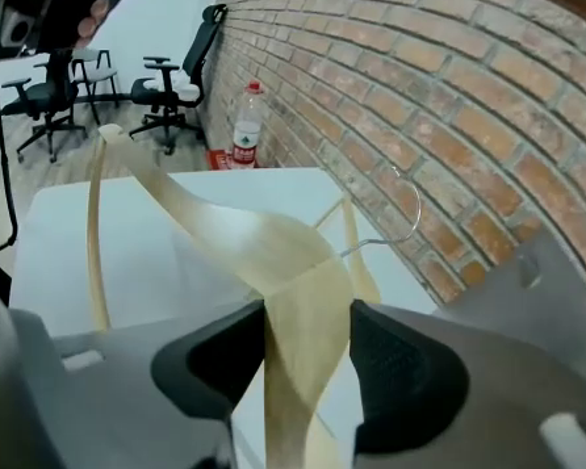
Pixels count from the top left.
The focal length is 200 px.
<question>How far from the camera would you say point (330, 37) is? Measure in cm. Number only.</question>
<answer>36.2</answer>
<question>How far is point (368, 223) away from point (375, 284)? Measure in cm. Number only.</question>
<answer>15.1</answer>
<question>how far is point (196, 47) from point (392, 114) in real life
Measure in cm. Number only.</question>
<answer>169.1</answer>
